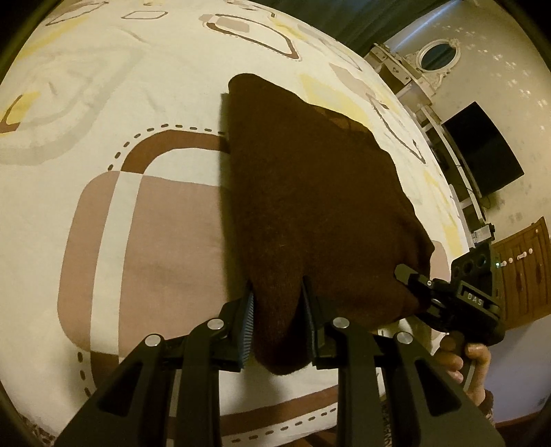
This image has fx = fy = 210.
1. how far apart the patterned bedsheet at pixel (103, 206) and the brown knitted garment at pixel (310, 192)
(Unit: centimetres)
Roughly 14.3 centimetres.
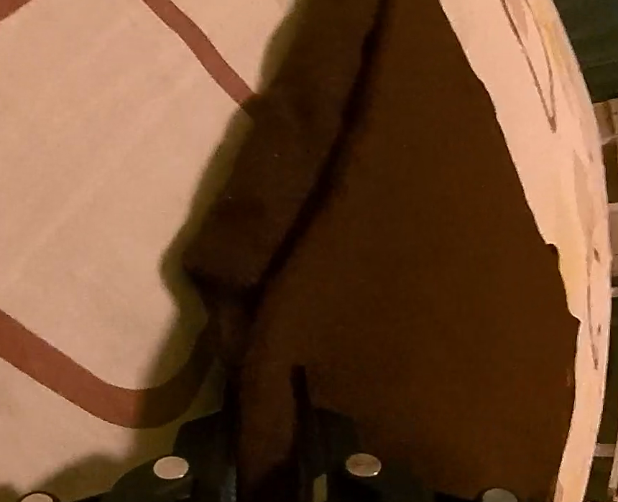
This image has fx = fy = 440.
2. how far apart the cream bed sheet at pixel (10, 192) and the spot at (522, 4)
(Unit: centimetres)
Roughly 74.3 centimetres.
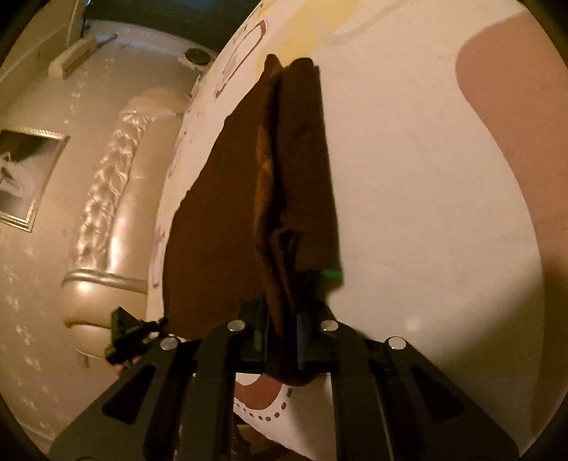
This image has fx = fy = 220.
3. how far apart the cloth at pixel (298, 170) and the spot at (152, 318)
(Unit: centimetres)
Roughly 87.4 centimetres.
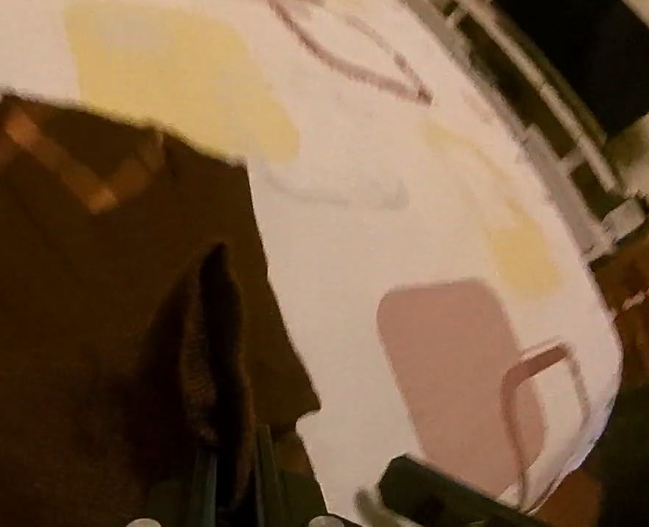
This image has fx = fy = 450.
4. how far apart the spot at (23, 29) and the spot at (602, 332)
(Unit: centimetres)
Roughly 81.5 centimetres.
